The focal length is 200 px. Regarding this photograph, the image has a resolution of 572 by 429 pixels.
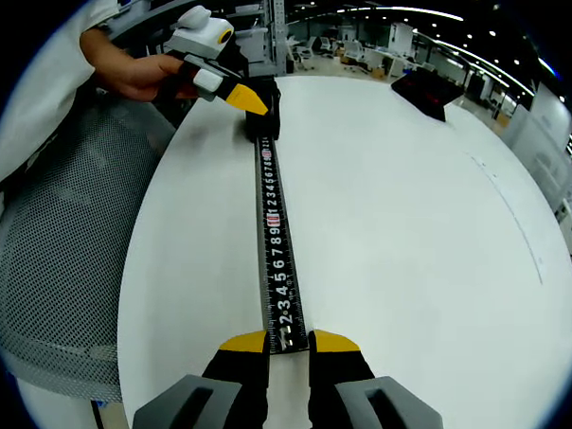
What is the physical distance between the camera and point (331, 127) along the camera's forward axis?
28.8 centimetres

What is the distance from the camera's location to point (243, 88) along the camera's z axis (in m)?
0.206

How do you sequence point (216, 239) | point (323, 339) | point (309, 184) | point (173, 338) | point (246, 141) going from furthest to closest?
1. point (246, 141)
2. point (309, 184)
3. point (216, 239)
4. point (173, 338)
5. point (323, 339)

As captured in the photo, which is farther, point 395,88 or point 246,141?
point 395,88

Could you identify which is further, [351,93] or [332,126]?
[351,93]

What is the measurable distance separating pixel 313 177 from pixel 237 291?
0.139 metres

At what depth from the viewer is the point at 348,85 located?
18.02 inches

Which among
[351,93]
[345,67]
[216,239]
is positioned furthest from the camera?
[345,67]

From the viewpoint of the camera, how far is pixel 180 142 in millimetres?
299

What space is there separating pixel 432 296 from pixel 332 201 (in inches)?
5.07

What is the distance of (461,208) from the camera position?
17.7cm

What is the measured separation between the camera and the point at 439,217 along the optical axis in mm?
171

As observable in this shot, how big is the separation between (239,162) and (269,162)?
4.4cm

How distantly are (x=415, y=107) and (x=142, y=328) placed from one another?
0.653 m

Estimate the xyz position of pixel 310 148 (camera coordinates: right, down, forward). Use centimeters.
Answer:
(3.1, -8.7, 25.3)

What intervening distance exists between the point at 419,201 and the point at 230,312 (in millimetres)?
214

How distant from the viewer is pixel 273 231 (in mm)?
164

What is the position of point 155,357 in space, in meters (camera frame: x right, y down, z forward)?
(-0.106, 0.111, 0.104)

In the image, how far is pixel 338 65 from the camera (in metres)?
3.198

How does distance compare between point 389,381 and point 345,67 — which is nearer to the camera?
point 389,381

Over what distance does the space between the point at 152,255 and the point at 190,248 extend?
0.146 feet

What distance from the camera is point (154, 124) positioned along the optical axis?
29.1 centimetres

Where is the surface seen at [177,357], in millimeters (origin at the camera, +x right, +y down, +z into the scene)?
(-84, 106, 107)
